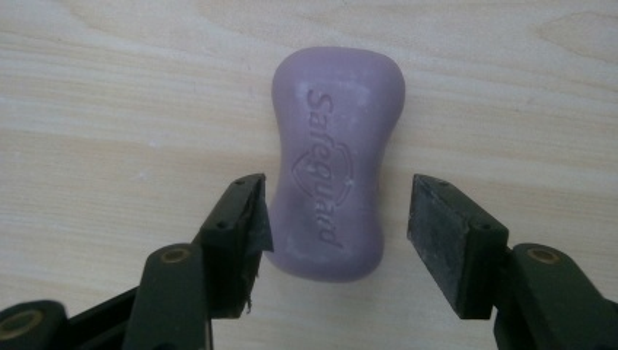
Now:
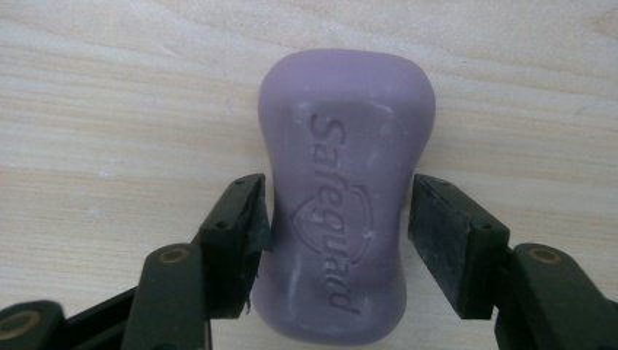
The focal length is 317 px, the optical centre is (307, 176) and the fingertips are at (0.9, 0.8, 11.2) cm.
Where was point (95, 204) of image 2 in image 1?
[144, 169]
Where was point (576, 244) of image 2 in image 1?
[534, 213]
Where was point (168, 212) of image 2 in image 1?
[199, 175]
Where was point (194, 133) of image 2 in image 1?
[223, 113]
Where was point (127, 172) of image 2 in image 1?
[170, 144]
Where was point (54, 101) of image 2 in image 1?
[120, 88]
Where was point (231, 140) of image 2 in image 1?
[251, 119]
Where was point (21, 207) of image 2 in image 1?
[88, 170]
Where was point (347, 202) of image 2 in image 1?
[333, 156]
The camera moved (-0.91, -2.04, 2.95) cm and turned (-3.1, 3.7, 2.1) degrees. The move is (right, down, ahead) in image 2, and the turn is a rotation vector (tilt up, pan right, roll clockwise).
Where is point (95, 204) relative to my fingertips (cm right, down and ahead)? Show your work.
Same point in image 1: (144, 169)
Lens distortion: small
Corrected for the turn = (144, 169) rotated by (3.1, -3.7, -2.1) degrees = (116, 158)
Shift in y = 158 - 204 = -46 px
Pixels from centre = 158 - 176 = -18 px
Depth = (focal length * move down - pixels from centre * move ahead) / shift = (317 * (-2.04) - (-18) * 2.95) / (-46) = (-646.68 - (-53.1)) / (-46) = -593.58 / (-46) = 12.9 cm
Right of the camera = (x - centre x) * depth / focal length = (95 - 307) * 12.9 / 317 = -8.6 cm
Down from the camera = (y - centre y) * depth / focal length = (204 - 176) * 12.9 / 317 = 1.1 cm
From the fingertips = (right, down, depth) - fingertips = (-8.6, 1.1, 12.9) - (0.9, 0.8, 11.2) = (-9.5, 0.3, 1.7) cm
Between the fingers? no
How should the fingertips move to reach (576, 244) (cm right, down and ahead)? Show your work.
Same point in image 1: (534, 213)
Lens distortion: small
Corrected for the turn = (534, 213) rotated by (3.1, -3.7, -2.1) degrees = (504, 187)
Shift in x = 504 - 576 = -72 px
Pixels from centre = 504 - 307 = 197 px
Depth = (focal length * move right - pixels from centre * move ahead) / shift = (317 * (-0.91) - 197 * 2.95) / (-72) = (-288.47 - 581.15) / (-72) = -869.62 / (-72) = 12.1 cm
Right of the camera = (x - centre x) * depth / focal length = (576 - 307) * 12.1 / 317 = 10.3 cm
Down from the camera = (y - centre y) * depth / focal length = (244 - 176) * 12.1 / 317 = 2.6 cm
From the fingertips = (right, down, depth) - fingertips = (10.3, 2.6, 12.1) - (0.9, 0.8, 11.2) = (9.4, 1.8, 0.9) cm
Between the fingers? no
